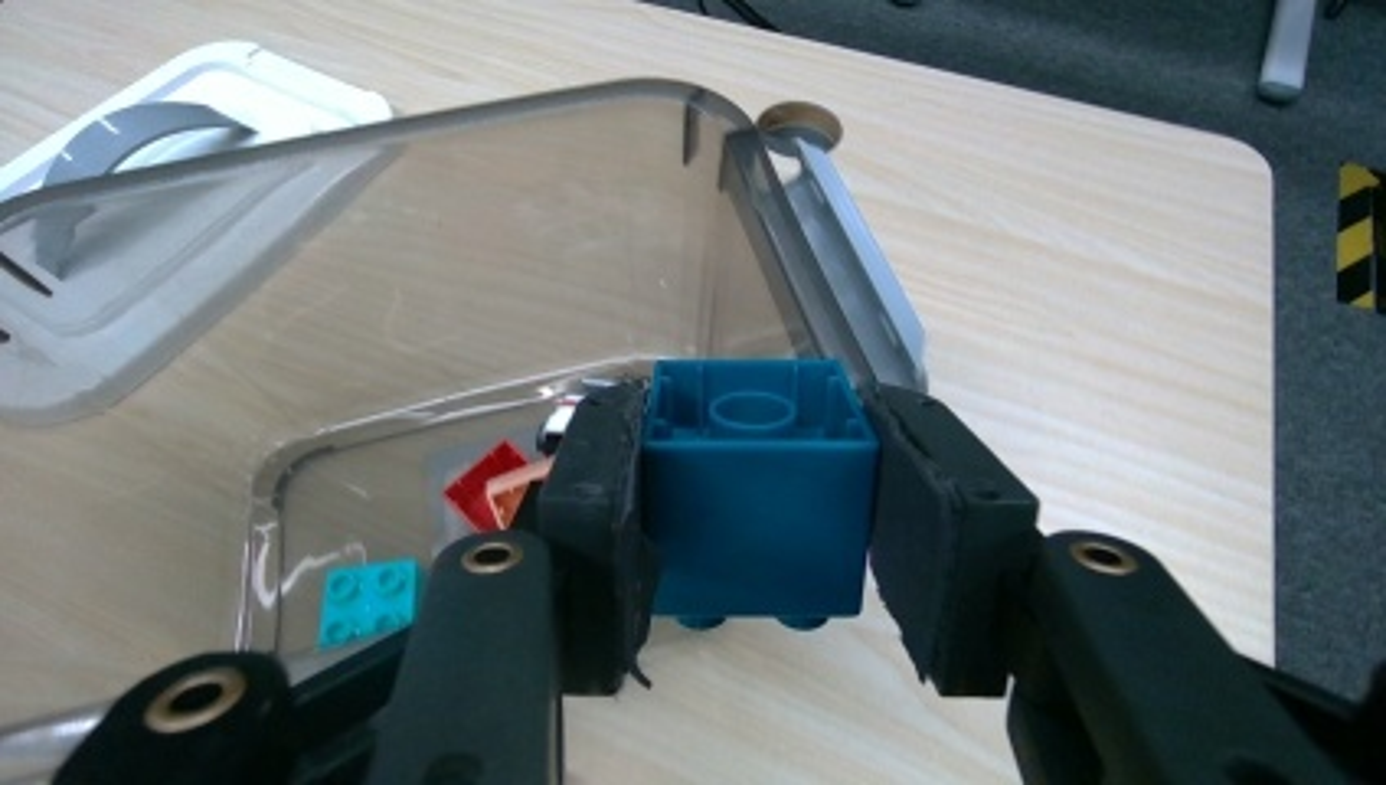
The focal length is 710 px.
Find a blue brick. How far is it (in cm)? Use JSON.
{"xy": [756, 443], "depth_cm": 8.9}
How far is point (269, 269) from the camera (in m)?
0.24
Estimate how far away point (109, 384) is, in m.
0.24
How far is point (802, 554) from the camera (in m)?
0.09
